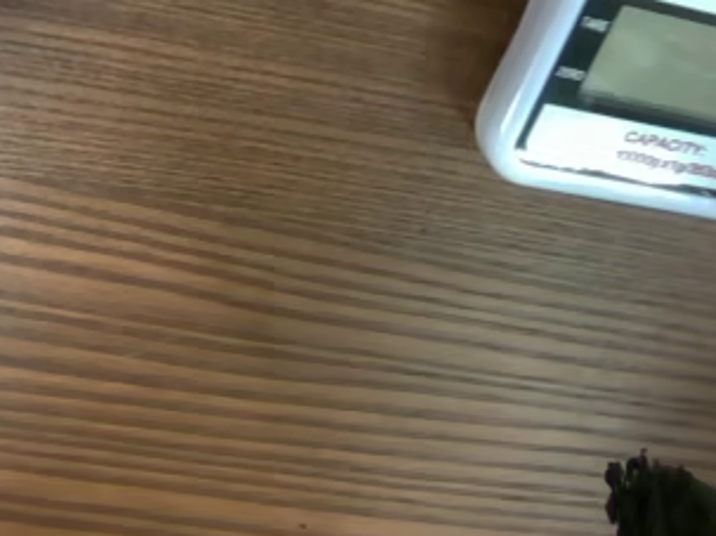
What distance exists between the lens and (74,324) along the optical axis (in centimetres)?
18.9

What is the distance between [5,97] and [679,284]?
0.584 feet

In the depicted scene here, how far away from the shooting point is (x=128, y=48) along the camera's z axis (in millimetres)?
153

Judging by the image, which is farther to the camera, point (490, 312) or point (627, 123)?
point (490, 312)

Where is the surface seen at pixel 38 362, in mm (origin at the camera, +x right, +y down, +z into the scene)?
(-83, 25, 193)

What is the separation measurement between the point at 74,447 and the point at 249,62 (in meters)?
0.122

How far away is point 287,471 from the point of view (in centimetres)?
23.2

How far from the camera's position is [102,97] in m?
0.158

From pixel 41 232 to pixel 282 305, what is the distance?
0.205 ft

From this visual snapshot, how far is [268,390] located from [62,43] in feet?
0.354

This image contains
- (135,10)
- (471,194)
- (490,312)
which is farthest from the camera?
(490,312)

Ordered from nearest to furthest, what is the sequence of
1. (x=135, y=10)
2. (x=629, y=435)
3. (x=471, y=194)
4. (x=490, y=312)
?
(x=135, y=10) → (x=471, y=194) → (x=490, y=312) → (x=629, y=435)

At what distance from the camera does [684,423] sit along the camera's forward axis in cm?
25.1

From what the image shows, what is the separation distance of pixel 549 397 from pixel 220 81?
13.7 centimetres

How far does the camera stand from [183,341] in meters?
0.198

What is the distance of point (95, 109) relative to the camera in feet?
0.521

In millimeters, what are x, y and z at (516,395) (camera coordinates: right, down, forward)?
(45, 37, 231)

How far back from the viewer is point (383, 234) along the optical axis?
0.627 ft

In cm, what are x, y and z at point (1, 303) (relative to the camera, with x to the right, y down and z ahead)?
(-8.8, 0.9, 18.1)

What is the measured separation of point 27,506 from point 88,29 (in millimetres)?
146

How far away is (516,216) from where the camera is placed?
19.6 centimetres

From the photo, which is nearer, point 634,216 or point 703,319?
point 634,216

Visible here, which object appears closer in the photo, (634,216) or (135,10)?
(135,10)
